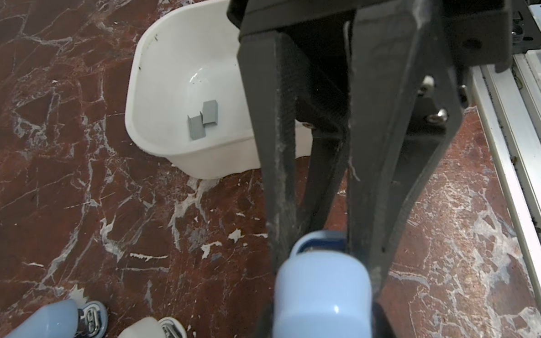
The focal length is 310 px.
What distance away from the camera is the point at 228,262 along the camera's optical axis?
25.6 centimetres

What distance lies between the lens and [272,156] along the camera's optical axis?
0.103 m

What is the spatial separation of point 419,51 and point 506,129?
25.0 centimetres

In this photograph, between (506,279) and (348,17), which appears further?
(506,279)

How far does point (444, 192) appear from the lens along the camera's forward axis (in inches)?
9.24

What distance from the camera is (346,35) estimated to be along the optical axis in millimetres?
88

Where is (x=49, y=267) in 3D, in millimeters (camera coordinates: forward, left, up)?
(292, 172, -72)

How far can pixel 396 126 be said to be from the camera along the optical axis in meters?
0.076

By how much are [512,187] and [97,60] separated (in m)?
0.466

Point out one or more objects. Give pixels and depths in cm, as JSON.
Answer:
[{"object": "glossy pale-blue stapler", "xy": [322, 324], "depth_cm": 7.0}]

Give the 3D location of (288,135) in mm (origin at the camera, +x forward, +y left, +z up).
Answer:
(103, -7, 11)

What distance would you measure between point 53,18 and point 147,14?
5.38 inches

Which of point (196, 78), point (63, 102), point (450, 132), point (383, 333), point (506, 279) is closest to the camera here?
point (383, 333)

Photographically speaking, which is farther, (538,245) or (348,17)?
(538,245)

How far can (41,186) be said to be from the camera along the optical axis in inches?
13.18

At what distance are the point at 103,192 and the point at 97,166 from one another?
0.030m

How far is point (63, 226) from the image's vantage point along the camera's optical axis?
0.307m

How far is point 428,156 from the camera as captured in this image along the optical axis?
105 mm
